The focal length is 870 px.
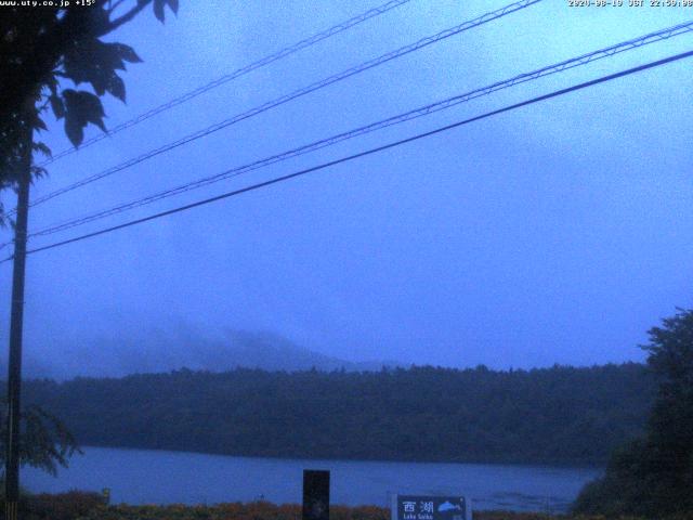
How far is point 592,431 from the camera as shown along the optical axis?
27734 millimetres

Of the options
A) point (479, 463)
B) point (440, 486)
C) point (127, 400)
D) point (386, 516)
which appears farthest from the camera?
point (127, 400)

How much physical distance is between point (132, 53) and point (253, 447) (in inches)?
1125

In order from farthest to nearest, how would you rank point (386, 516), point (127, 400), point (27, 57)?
point (127, 400) > point (386, 516) > point (27, 57)

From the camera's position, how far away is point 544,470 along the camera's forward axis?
1029 inches

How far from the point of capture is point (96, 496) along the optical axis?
18641 millimetres

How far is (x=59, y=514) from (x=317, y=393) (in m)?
16.8

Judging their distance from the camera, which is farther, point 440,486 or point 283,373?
point 283,373

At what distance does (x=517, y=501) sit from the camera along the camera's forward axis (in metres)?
20.1

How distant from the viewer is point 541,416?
96.2ft

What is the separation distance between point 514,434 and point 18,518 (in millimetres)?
16780

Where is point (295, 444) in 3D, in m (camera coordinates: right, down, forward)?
(-1.82, 6.52, 30.58)

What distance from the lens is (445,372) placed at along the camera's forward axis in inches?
1405

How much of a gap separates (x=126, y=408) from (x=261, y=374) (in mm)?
7557

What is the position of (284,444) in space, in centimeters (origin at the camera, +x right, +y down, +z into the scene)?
(-223, 660, 3097)

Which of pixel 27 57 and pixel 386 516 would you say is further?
pixel 386 516

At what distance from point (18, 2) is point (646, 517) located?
743 inches

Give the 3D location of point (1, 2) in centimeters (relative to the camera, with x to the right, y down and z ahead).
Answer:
(-157, -117, 396)

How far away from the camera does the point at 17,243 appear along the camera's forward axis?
16656mm

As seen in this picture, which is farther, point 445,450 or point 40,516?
point 445,450

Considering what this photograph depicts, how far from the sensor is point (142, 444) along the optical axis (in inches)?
1259

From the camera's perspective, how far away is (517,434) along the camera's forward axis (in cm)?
2884

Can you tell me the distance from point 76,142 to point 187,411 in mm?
29591
